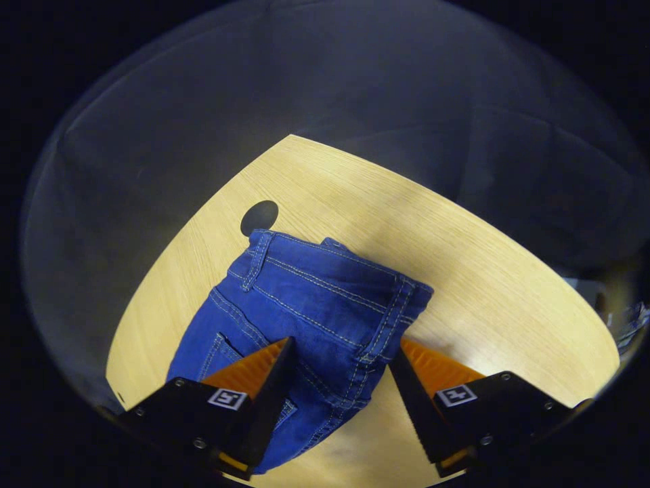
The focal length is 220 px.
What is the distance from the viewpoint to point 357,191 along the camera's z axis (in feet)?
0.768

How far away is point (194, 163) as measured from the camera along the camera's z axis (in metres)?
0.270

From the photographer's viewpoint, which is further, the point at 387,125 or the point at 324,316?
the point at 387,125

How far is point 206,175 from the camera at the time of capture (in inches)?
11.67

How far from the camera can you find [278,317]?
0.158m

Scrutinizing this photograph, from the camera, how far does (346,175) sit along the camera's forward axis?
253 millimetres

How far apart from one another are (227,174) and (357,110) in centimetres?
24.3

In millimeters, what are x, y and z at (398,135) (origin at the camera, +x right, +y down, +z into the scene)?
(129, -223, 329)

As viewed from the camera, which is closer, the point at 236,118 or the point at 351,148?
the point at 236,118

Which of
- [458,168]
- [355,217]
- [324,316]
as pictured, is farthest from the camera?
[458,168]

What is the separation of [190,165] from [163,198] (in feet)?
0.258

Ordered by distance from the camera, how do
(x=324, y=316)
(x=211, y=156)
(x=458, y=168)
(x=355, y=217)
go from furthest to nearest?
(x=458, y=168)
(x=211, y=156)
(x=355, y=217)
(x=324, y=316)

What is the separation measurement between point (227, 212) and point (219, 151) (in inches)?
4.34

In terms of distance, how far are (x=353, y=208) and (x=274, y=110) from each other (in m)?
0.216

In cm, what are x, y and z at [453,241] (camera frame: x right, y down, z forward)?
(11.4, -0.3, 16.9)

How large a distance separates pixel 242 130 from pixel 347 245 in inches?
9.86

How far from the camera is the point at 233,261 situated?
24.2 cm

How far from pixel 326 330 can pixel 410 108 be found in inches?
15.14

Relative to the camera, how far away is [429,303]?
15.2 cm

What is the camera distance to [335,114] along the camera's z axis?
29.4cm

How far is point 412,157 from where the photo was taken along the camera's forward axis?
1.219 ft

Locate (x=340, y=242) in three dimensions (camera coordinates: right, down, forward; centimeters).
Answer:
(1.4, -0.2, 20.6)

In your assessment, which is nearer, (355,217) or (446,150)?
(355,217)
